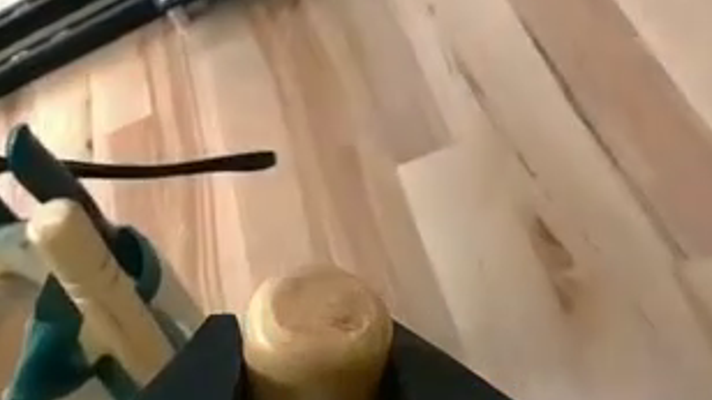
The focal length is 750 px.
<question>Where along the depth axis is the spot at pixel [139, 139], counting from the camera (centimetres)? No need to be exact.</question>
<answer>About 47 centimetres</answer>
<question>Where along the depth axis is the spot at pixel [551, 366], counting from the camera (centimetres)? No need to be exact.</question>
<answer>About 32 centimetres</answer>
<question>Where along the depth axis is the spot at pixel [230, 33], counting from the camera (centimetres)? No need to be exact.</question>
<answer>About 50 centimetres</answer>
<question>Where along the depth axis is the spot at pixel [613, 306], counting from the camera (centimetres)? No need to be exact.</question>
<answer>About 33 centimetres</answer>
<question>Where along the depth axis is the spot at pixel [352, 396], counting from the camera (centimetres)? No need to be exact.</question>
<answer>About 9 centimetres</answer>
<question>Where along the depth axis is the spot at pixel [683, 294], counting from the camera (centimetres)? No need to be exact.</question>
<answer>About 32 centimetres</answer>
